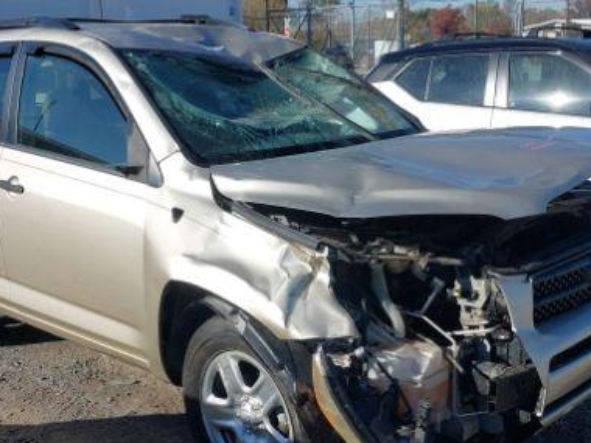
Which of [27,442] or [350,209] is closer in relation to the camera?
[350,209]

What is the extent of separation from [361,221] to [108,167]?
1254mm

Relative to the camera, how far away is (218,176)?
328 cm

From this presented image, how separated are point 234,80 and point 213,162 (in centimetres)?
79

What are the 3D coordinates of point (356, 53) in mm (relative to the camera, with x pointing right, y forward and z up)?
(1945, 27163, 5328)

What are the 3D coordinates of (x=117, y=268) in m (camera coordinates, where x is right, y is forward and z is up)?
(-0.79, 3.70, -0.21)

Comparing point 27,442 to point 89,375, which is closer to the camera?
point 27,442

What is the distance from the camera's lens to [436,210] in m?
2.91

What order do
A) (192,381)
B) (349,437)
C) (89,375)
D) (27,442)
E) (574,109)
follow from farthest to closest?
(574,109), (89,375), (27,442), (192,381), (349,437)

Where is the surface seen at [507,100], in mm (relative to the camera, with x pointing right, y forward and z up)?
(1727, 6969, 983)

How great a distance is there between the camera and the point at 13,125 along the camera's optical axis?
14.3ft

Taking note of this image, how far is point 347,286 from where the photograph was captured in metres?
2.99

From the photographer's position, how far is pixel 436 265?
307 cm

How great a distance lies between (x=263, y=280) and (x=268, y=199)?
307 millimetres

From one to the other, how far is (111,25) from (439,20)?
1260 inches

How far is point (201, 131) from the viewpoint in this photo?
3.75m

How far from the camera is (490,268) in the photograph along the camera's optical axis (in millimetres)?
2995

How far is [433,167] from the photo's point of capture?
3319mm

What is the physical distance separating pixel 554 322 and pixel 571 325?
7cm

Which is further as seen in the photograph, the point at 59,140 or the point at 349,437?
the point at 59,140

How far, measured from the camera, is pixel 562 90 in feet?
22.1

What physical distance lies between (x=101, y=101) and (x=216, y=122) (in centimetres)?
56

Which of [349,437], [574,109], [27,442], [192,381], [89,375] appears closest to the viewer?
[349,437]
